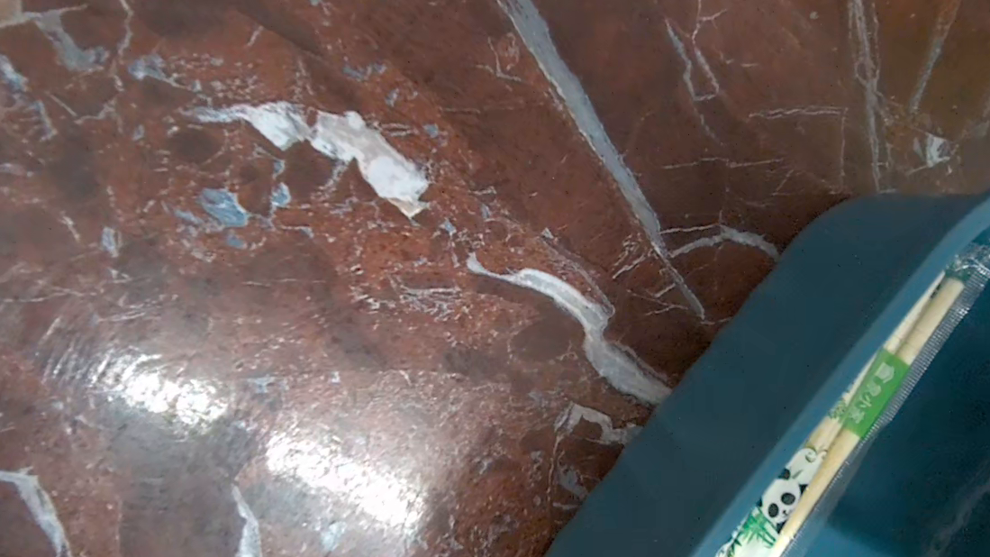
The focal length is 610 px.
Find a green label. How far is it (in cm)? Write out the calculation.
Position in the image: (890, 378)
Edges: (851, 432), (895, 356)
Span in pixels = sqrt((895 - 851)**2 + (432 - 356)**2) = 88 px
Physical span ~ 2.7 cm
Depth = focal length * physical span / span in pixels = 610 * 2.7 / 88 = 18.7 cm
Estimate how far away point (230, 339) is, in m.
0.154
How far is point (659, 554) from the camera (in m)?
0.140
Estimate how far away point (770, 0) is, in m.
0.177
